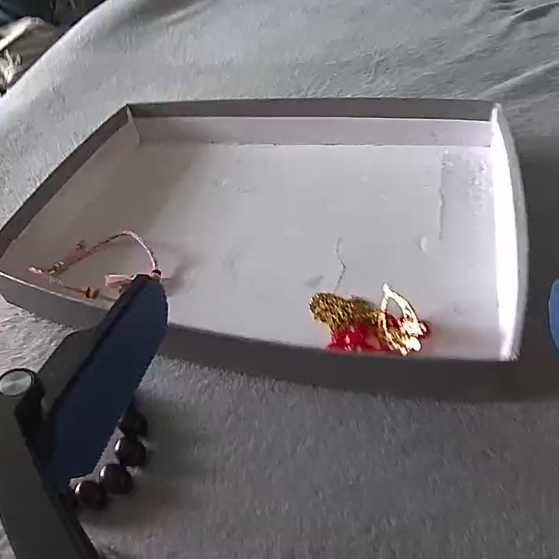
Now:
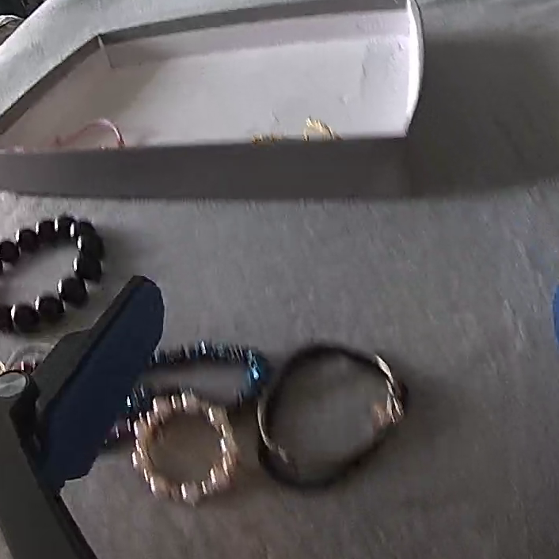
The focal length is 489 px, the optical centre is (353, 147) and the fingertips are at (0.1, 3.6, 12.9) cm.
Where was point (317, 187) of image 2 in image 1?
[399, 388]
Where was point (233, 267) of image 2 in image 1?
[303, 476]
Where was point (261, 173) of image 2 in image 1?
[336, 371]
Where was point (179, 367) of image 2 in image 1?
out of view
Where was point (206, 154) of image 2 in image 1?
[271, 349]
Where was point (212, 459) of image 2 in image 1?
out of view
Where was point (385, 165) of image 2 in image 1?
[482, 380]
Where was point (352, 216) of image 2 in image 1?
[437, 420]
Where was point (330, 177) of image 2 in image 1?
[416, 382]
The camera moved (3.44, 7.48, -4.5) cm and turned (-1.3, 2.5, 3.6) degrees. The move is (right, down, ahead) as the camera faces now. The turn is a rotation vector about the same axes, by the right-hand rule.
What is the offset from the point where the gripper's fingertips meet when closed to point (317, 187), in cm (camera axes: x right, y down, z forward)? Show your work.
Same point in image 1: (399, 388)
Lens distortion: too large to triangulate
Depth by eye ≈ 23.1 cm
Right of the camera = (x - centre x) · depth / focal length = (317 - 353) · 23.1 / 489 = -1.7 cm
Down from the camera = (y - centre y) · depth / focal length = (187 - 147) · 23.1 / 489 = 1.9 cm
Offset = (right, down, depth) - fingertips = (-1.7, 1.9, 23.1) - (0.1, 3.6, 12.9) = (-1.8, -1.7, 10.2) cm
Would the fingertips close on that exact spot? no
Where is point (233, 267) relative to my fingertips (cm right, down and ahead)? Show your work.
Same point in image 1: (303, 476)
Lens distortion: too large to triangulate
Depth by eye ≈ 20.9 cm
Right of the camera ≈ -5.4 cm
Down from the camera ≈ 5.3 cm
Offset = (right, down, depth) - fingertips = (-5.4, 5.3, 20.9) - (0.1, 3.6, 12.9) = (-5.5, 1.7, 8.0) cm
Would the fingertips close on that exact spot? no
